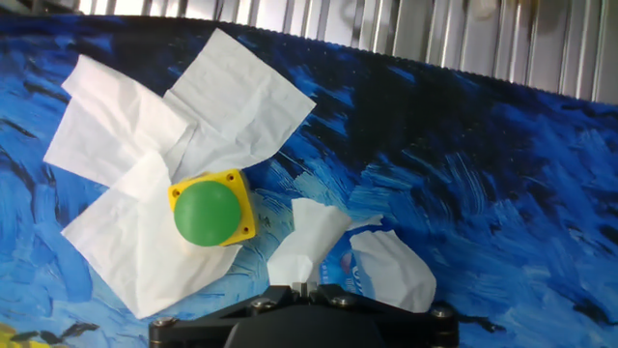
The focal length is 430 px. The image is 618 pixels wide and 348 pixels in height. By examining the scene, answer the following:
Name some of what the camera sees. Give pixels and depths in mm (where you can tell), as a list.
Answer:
- packet [384, 271]: 404 mm
- napkin [304, 241]

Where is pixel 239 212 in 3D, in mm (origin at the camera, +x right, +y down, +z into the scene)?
(-65, 38, 394)

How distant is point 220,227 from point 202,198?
1.21 inches

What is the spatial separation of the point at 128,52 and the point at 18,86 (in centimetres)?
12.4

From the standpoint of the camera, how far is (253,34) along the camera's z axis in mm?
488

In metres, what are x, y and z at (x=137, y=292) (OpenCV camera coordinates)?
(-0.185, 0.129, 0.464)

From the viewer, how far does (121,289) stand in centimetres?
46.5

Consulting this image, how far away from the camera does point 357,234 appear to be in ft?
1.42

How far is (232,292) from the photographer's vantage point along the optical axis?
47.0cm

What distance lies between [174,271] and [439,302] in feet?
0.92

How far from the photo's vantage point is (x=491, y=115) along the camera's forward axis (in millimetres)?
489

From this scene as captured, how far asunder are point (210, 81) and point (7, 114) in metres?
0.22

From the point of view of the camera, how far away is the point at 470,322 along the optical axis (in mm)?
474

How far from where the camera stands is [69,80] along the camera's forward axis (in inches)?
18.79

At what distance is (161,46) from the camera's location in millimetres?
484
